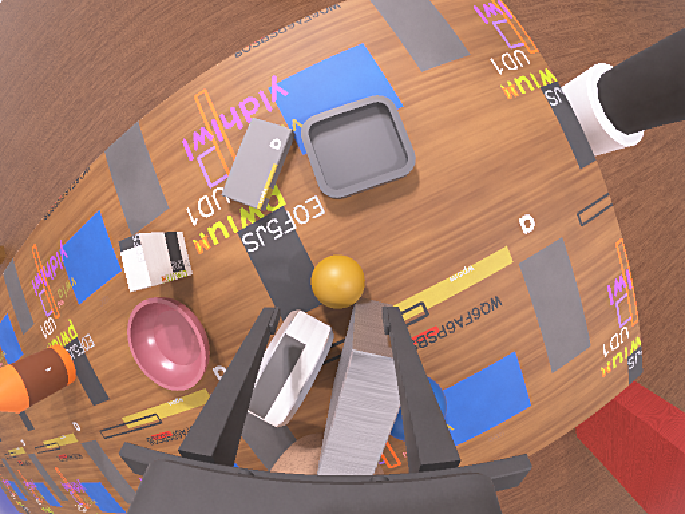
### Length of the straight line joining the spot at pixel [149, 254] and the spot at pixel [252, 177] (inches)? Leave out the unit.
3.9

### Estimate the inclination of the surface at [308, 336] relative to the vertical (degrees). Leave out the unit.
26

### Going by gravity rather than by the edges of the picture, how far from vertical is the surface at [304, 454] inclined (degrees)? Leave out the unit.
8

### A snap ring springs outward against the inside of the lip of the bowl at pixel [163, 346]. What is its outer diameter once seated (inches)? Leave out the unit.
3.1

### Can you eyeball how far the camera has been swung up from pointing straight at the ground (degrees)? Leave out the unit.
6

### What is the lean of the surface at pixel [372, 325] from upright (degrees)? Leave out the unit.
0

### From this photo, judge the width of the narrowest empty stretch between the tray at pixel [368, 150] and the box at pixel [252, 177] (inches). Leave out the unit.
0.3

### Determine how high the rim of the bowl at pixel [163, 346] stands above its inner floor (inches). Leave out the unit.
0.9

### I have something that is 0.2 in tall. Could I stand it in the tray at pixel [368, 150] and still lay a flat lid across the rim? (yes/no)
yes

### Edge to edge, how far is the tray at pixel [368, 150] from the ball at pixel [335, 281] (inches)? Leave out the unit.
1.7

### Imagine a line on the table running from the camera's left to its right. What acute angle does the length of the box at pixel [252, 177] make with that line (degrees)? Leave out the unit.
69

